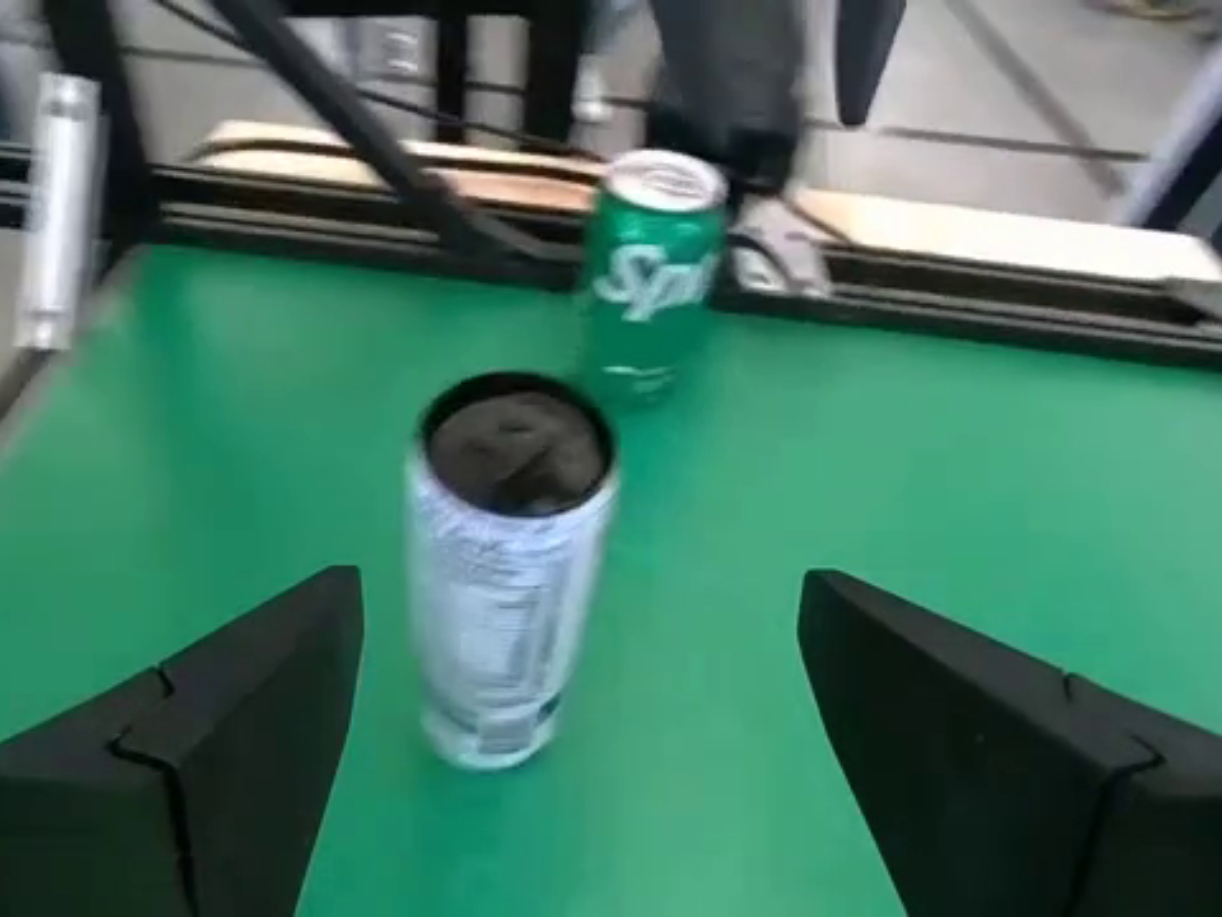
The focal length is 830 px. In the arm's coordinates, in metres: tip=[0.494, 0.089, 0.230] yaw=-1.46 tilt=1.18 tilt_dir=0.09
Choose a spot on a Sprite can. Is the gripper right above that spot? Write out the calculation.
Sprite can: at (647, 268)
Going straight down, the gripper lands: below the image
Offset right in the image ~ 0.057 m
Offset up in the image ~ 0.274 m
Image right, in the arm's axes = (cos(yaw), sin(yaw)) = (cos(-1.46), sin(-1.46)) = (0.111, -0.994)
Image up, in the arm's axes = (-sin(yaw), cos(yaw)) = (0.994, 0.111)
Move = offset right * image right + offset up * image up = 0.057 * (0.111, -0.994) + 0.274 * (0.994, 0.111) = (0.279, -0.026) m
Target = tip + move = (0.494, 0.089) + (0.279, -0.026) = (0.773, 0.063) m
Distance to move = sqrt(0.279**2 + (-0.026)**2) = 0.280 m
Lined up (within 0.02 m)? 0.280 >= 0.02, so no
